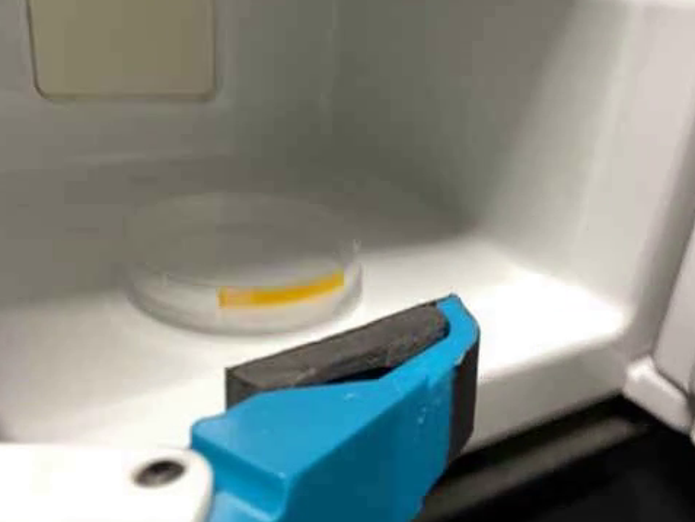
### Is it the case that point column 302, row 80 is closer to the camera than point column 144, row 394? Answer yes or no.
No

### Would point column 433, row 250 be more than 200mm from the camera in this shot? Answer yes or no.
Yes

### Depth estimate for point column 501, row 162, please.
I'd estimate 318mm.

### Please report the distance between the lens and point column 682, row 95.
Close to 229mm.

